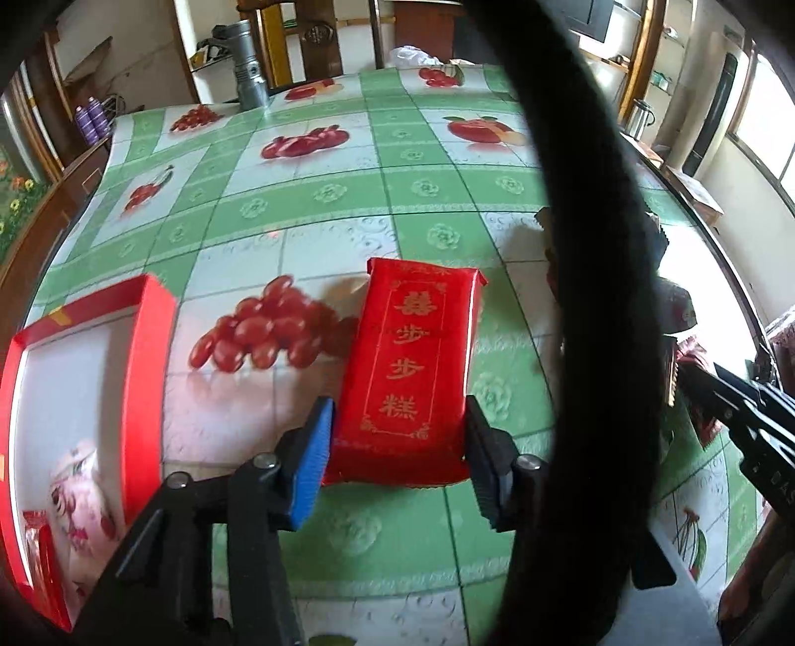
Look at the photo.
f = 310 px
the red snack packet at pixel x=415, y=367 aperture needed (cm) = 4.6
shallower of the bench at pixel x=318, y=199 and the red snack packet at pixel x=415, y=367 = red snack packet
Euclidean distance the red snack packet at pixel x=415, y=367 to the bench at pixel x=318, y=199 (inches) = 5.8
